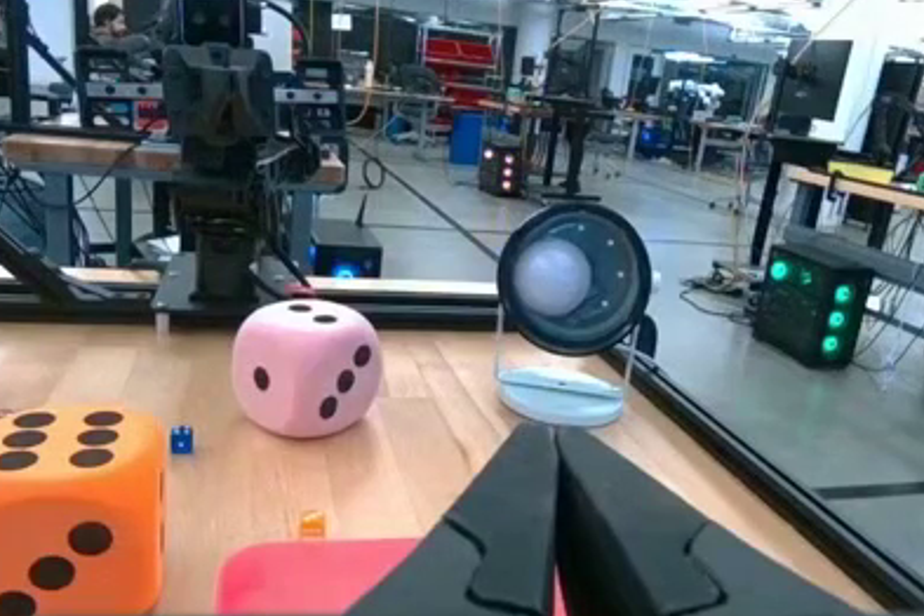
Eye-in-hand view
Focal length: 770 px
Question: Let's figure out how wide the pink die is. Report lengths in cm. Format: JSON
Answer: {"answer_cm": 10.2}

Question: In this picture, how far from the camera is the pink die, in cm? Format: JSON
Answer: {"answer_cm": 51.4}

